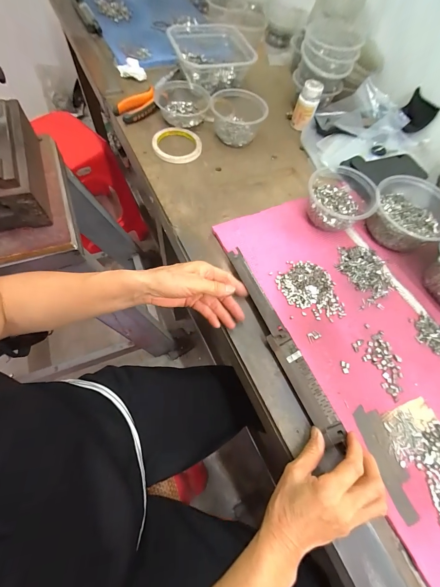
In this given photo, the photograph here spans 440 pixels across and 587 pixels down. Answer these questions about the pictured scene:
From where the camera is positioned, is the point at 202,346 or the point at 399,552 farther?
the point at 202,346

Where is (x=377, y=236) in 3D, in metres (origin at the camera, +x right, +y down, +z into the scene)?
(0.273, -0.098, 0.449)

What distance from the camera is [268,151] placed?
21.76 inches

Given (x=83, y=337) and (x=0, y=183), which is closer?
(x=0, y=183)

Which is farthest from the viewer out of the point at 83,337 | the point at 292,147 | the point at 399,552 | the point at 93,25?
the point at 83,337

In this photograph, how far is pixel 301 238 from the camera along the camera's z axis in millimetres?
455

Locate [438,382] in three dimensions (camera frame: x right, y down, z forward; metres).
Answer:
(0.307, 0.125, 0.365)

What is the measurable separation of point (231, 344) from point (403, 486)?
0.862ft

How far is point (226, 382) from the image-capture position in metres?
0.55

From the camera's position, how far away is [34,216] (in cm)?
43.2

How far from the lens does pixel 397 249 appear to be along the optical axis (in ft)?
1.45

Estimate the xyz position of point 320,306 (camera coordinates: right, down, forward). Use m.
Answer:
(0.153, 0.019, 0.396)

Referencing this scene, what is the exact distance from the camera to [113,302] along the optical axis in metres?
0.34

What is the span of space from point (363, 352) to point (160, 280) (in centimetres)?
30.2

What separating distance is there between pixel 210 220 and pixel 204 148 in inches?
7.66

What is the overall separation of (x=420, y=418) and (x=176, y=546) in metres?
0.42

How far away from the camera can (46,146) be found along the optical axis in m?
0.56

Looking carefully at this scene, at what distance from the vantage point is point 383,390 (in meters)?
0.35

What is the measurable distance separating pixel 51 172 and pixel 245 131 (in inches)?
15.90

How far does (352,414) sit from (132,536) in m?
0.34

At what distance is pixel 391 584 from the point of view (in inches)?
10.79

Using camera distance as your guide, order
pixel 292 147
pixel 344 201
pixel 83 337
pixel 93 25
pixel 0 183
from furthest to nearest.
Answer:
pixel 83 337, pixel 93 25, pixel 292 147, pixel 344 201, pixel 0 183

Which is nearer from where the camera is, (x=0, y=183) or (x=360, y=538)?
(x=360, y=538)
